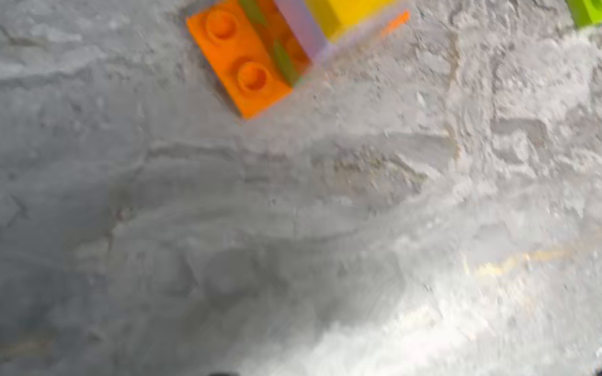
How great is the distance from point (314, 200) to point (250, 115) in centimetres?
3.3

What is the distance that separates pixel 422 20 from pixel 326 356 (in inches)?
4.41

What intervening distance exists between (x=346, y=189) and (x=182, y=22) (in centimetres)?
7.0

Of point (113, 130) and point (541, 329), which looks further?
point (541, 329)

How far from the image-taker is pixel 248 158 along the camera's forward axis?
157mm

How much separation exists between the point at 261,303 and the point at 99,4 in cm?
9.5

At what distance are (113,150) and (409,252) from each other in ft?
0.313

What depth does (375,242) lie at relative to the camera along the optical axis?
163mm

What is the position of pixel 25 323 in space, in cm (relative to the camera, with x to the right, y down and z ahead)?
(-6.9, 3.2, 15.2)

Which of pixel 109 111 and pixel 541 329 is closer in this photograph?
pixel 109 111

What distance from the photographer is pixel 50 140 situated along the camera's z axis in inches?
5.93

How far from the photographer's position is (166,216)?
155mm

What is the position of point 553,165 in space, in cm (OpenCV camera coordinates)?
(9.9, -0.8, 17.1)

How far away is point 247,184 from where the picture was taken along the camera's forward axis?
15.7 centimetres

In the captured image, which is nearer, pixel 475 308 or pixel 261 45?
pixel 261 45

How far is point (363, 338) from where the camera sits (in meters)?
0.164

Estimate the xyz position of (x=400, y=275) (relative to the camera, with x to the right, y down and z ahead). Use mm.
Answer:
(35, 28, 165)

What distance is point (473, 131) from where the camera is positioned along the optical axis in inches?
6.54

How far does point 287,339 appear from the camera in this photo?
16.1cm

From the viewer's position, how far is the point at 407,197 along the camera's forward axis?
0.164 meters

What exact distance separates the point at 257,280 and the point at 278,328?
16 millimetres
